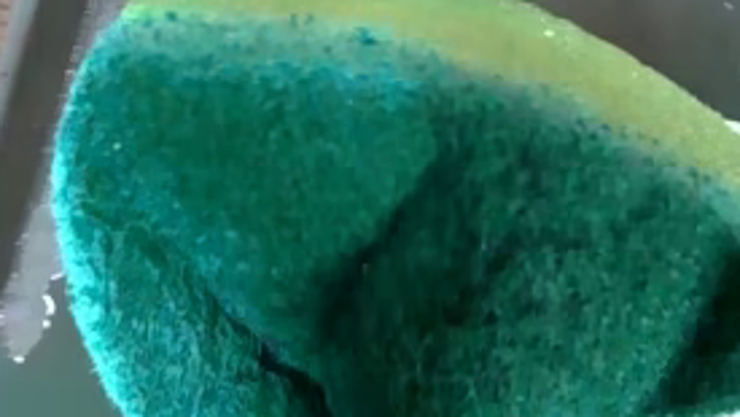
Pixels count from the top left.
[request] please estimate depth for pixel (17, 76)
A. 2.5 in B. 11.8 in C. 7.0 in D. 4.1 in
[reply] C
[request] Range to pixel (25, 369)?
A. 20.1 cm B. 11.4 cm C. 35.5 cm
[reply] A
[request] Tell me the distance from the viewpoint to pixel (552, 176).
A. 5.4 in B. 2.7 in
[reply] B
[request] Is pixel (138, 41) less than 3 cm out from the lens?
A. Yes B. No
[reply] B
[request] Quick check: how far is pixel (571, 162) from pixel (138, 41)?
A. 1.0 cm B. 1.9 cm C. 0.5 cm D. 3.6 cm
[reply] D
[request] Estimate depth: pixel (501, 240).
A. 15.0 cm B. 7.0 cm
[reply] B
